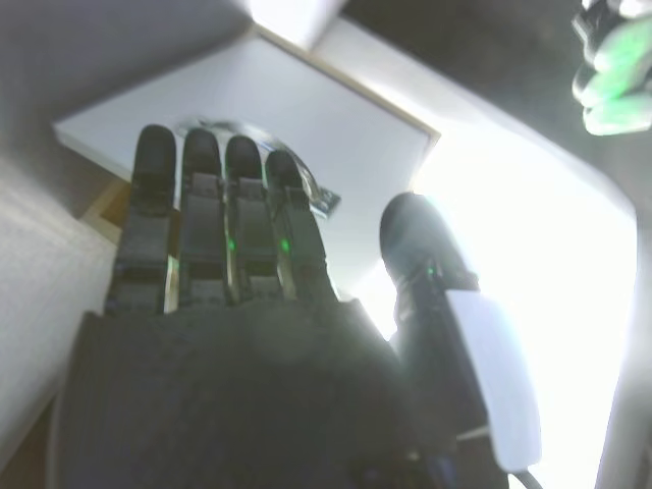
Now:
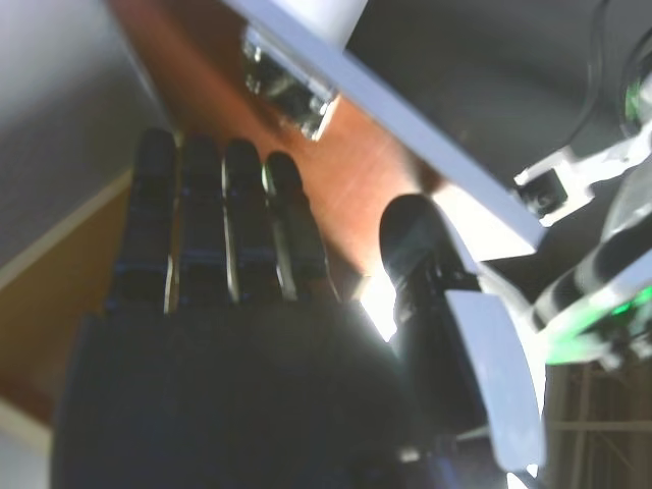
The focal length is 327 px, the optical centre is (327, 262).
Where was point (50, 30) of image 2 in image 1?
out of view
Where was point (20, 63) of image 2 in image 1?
out of view
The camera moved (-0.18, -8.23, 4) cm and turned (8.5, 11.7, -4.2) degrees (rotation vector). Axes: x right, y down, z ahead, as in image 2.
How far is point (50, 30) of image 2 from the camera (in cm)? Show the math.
Same point in image 1: out of view, so can't triangulate
Depth by eye ~ 17.4 cm
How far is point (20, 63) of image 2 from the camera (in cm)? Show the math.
Same point in image 1: out of view, so can't triangulate
Depth by eye ~ 17.1 cm
